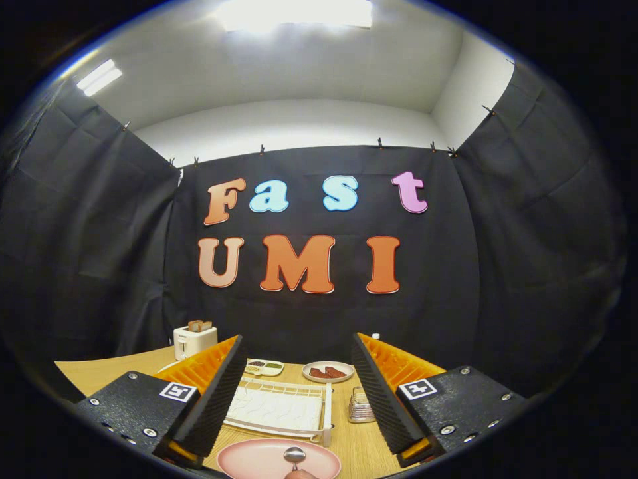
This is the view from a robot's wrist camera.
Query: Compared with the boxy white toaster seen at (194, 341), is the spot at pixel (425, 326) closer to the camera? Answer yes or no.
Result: No.
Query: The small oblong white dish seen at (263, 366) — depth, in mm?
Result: Approximately 658 mm.
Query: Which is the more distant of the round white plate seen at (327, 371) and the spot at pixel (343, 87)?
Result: The spot at pixel (343, 87).
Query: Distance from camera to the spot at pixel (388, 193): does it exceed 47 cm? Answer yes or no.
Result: Yes.
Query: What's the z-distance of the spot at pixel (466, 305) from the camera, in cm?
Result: Approximately 82.4 cm.
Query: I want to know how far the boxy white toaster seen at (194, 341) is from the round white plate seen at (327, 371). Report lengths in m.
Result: Approximately 0.490 m.
